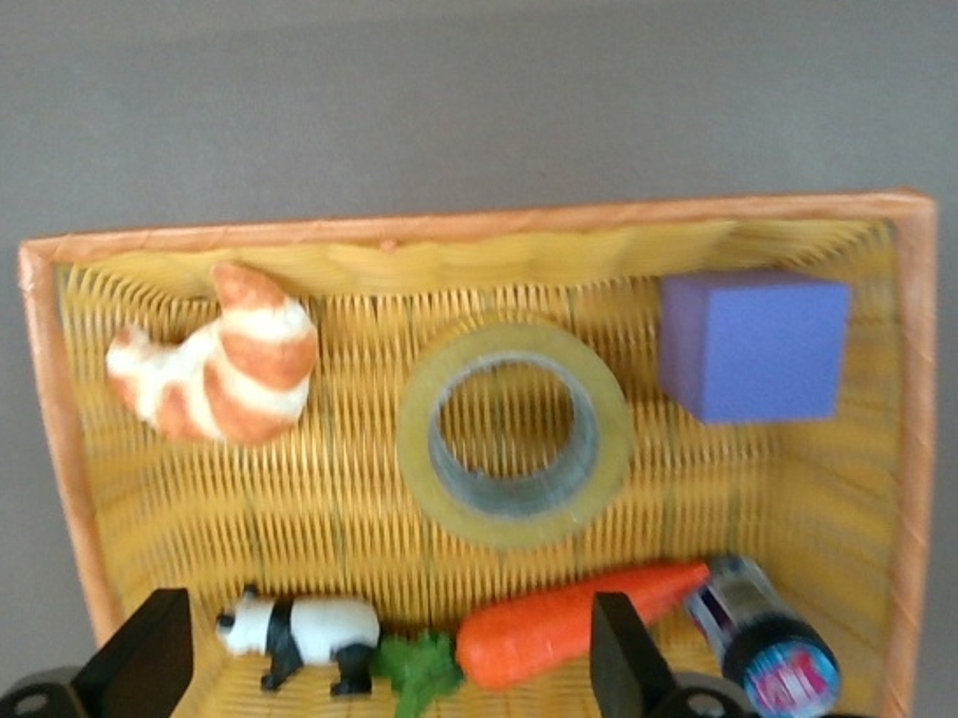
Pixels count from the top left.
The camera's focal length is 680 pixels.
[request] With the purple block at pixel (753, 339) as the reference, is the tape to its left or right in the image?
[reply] left
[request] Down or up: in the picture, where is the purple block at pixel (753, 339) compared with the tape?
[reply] up
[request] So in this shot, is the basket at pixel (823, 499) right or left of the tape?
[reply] right
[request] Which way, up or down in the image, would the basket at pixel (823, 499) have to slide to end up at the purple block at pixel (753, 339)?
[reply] up
